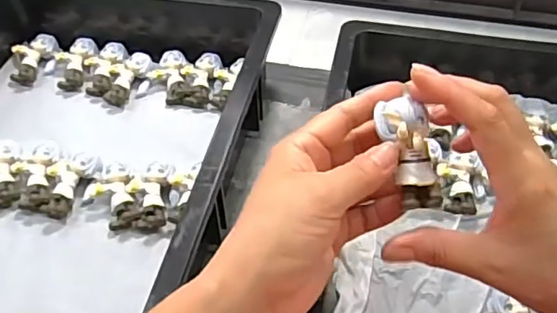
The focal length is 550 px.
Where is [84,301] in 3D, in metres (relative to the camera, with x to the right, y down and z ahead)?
(-0.136, 0.101, 0.419)

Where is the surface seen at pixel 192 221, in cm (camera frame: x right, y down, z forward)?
(-5.4, 4.1, 36.7)

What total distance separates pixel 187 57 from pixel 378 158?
32.3cm

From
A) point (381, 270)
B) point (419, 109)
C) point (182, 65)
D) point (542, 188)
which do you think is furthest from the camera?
point (182, 65)

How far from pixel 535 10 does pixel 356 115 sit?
1.323 feet

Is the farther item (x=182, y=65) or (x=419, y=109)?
(x=182, y=65)

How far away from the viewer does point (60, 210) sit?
0.46 m

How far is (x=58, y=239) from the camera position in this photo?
18.00 inches

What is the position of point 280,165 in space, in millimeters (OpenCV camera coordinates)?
(2, 3, 272)

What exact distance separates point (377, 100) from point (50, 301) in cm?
28.3

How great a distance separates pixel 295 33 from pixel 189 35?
122 mm

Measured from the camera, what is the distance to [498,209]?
26.6 cm

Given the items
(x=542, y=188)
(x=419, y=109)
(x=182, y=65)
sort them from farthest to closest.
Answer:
(x=182, y=65)
(x=419, y=109)
(x=542, y=188)

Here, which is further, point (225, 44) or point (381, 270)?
point (225, 44)

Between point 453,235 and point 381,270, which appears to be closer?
point 453,235

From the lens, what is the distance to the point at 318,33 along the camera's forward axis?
62.1 centimetres

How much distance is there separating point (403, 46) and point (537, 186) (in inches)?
12.73

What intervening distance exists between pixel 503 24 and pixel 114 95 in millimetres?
432

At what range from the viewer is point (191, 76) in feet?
1.77

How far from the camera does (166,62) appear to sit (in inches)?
21.59

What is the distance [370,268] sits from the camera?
16.84 inches

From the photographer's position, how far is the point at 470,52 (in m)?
0.54

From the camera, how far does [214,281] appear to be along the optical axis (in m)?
0.25
